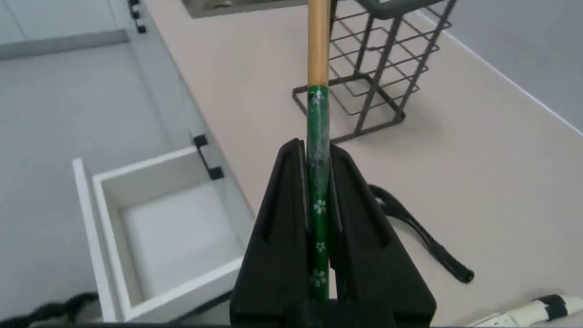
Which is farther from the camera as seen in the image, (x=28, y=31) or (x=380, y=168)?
(x=28, y=31)

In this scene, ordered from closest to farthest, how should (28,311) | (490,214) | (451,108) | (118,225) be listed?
(490,214), (451,108), (118,225), (28,311)

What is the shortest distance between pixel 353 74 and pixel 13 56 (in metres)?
1.81

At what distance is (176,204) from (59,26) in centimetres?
129.0

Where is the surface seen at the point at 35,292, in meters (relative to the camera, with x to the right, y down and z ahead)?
(-0.812, 0.407, 0.972)

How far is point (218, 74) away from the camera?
51.1 cm

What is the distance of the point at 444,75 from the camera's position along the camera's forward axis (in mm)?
633

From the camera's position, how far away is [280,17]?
2.184ft

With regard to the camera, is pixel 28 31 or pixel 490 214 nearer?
pixel 490 214

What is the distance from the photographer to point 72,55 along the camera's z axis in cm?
160.5

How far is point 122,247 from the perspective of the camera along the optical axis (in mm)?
664

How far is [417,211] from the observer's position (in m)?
0.42

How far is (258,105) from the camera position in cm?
48.5

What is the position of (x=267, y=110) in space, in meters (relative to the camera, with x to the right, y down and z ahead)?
(-0.038, -0.083, 0.481)

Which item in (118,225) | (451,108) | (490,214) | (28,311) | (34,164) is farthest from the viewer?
(34,164)

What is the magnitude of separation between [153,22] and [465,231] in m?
0.65

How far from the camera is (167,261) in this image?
0.72m

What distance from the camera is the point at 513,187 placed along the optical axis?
49.3 centimetres

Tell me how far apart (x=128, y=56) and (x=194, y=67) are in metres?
1.39

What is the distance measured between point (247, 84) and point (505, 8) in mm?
508

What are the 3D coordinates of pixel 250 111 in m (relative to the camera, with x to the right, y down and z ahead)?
(-0.063, -0.080, 0.472)

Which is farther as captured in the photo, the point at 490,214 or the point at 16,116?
the point at 16,116

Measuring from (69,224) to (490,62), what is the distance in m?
1.36
